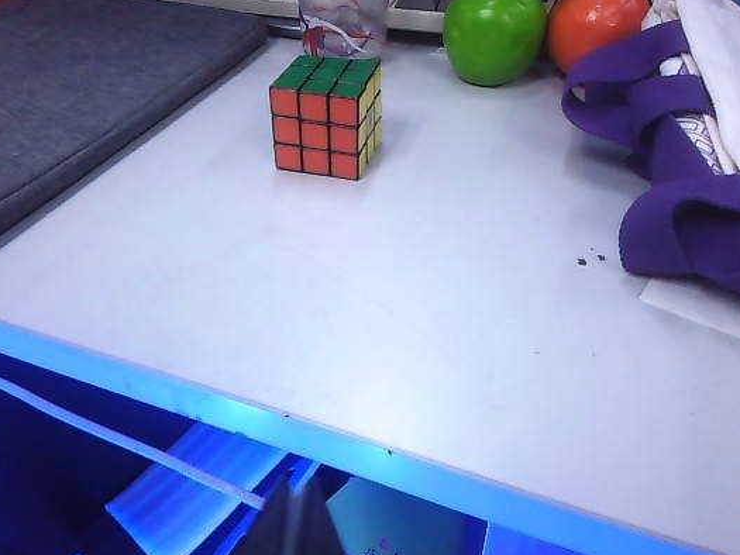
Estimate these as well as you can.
From the camera's view, does the cube near (324,99) sit to the right or to the left of the purple fabric strap near (688,226)? Return JSON.
Answer:
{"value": "left"}
Suppose the fingers open to 10 cm. Is the cube near (324,99) narrow enough to slip between them? Return JSON.
Answer:
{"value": true}
The purple fabric strap near (688,226) remains still. In the picture, must the cube near (324,99) travel down or up to get to it? Return JSON.
Answer:
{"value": "down"}
